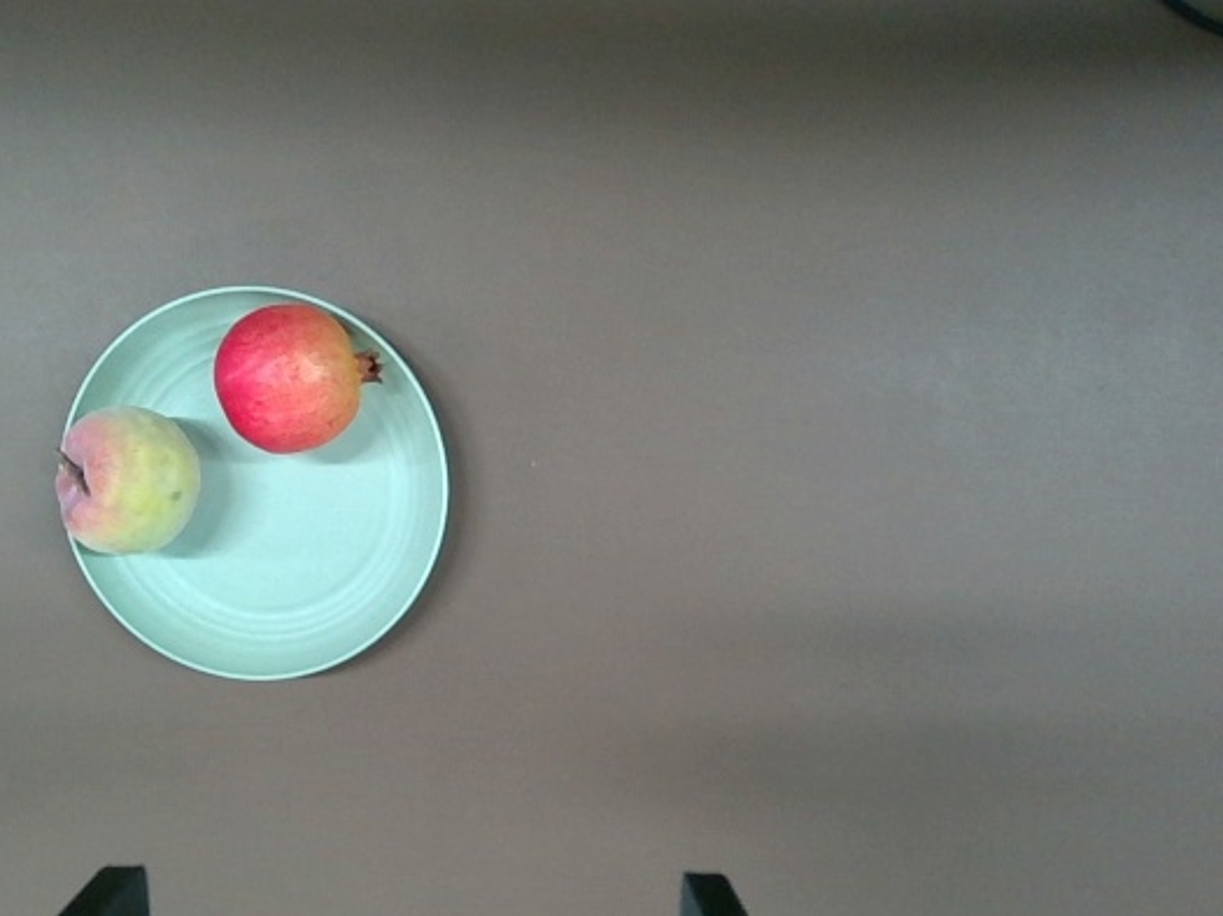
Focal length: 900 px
To pick up the pomegranate located at (287, 371), how wide is it across? Give it in inches. Just the number. -> 3.0
Which is farther away in this picture, the pomegranate located at (287, 371) or the mint green plate? -> mint green plate
Now find how far the pomegranate located at (287, 371) is from the mint green plate located at (304, 553). Give it in inches. Just the number. -> 4.9
